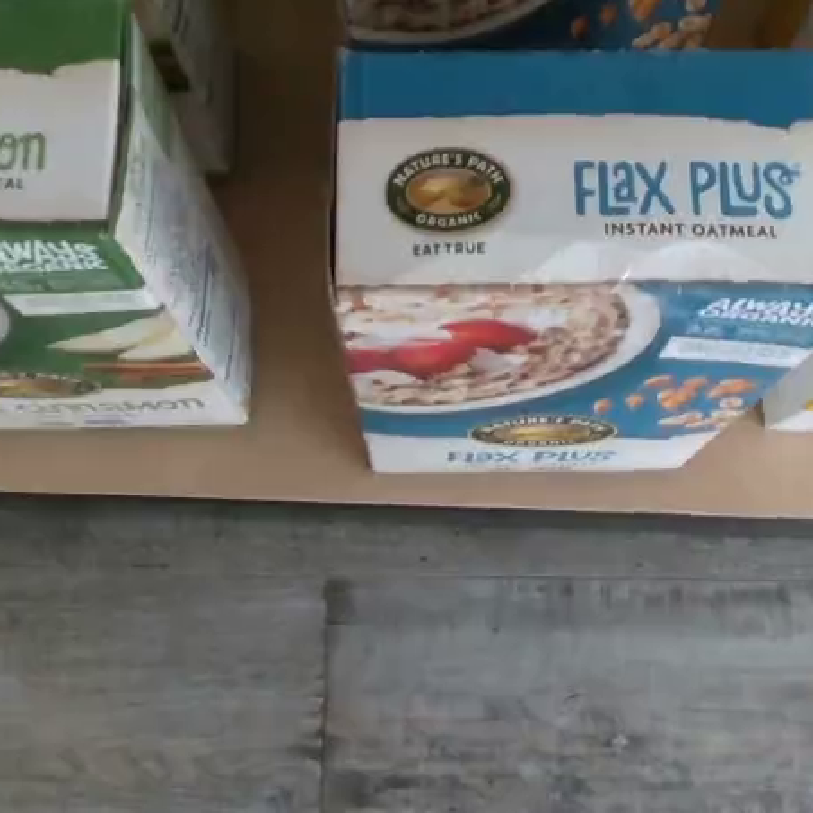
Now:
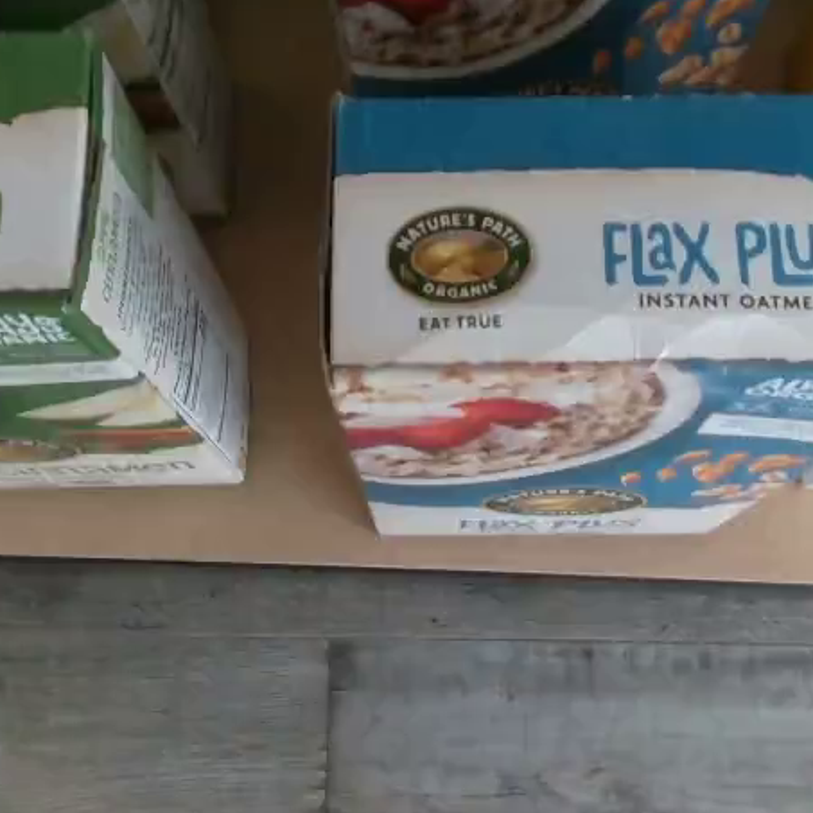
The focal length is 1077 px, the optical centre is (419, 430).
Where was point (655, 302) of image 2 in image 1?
[619, 230]
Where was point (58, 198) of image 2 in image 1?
[94, 139]
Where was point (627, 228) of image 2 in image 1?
[595, 166]
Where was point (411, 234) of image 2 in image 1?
[406, 171]
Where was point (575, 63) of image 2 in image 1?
[554, 31]
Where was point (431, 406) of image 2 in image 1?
[423, 327]
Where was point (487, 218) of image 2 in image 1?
[472, 157]
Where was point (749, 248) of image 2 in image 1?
[701, 184]
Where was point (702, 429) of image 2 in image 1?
[664, 353]
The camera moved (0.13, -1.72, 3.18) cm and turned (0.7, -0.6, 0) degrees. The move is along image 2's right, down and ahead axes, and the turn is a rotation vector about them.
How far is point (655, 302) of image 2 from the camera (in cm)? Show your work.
Match in image 1: (619, 230)
Lens distortion: small
Corrected for the turn = (619, 230) rotated by (-0.7, 0.6, 0) degrees = (630, 243)
Shift in y = 243 - 302 = -59 px
Pixels from centre = 243 - 430 = -187 px
Depth = (focal length · move down - pixels from centre · move ahead) / shift = (1077 · (-1.72) - (-187) · 3.18) / (-59) = (-1852.44 - (-594.66)) / (-59) = -1257.78 / (-59) = 21.3 cm
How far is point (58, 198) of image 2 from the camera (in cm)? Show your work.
Match in image 1: (94, 139)
Lens distortion: small
Corrected for the turn = (94, 139) rotated by (-0.7, 0.6, 0) degrees = (107, 154)
Shift in x = 107 - 58 = 49 px
Pixels from centre = 107 - 419 = -312 px
Depth = (focal length · move right - pixels from centre · move ahead) / shift = (1077 · 0.13 - (-312) · 3.18) / 49 = (140.01 - (-992.16)) / 49 = 1132.17 / 49 = 23.1 cm
